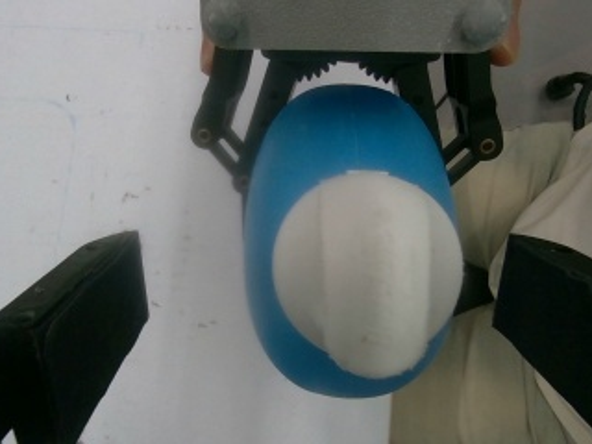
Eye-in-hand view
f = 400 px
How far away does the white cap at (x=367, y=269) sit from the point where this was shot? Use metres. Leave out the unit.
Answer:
0.069
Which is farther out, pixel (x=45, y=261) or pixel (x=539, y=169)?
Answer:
pixel (x=539, y=169)
